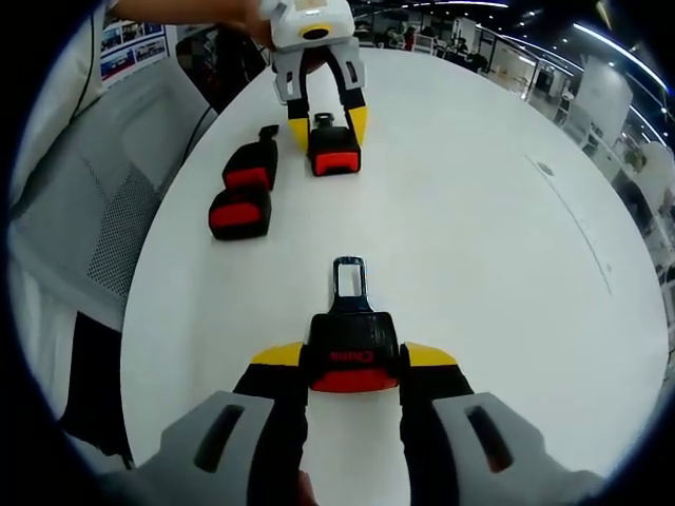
Query: Figure out whether the spot at column 343, row 440 or the spot at column 375, row 298 is nearer the camera. Tell me briefly.
Result: It's the spot at column 343, row 440.
Query: how much further is the spot at column 396, row 206 than the spot at column 244, row 216 from the cam
Tell me briefly.
Result: The spot at column 396, row 206 is farther by 4 centimetres.
Query: quick check: the spot at column 267, row 200 or the spot at column 421, row 365 closer to cam? Tell me briefly.
Result: The spot at column 421, row 365 is closer to the camera.
Query: How far away from the viewer does the spot at column 156, row 267 sit? Tell me briefly.
Result: That's 16 centimetres.
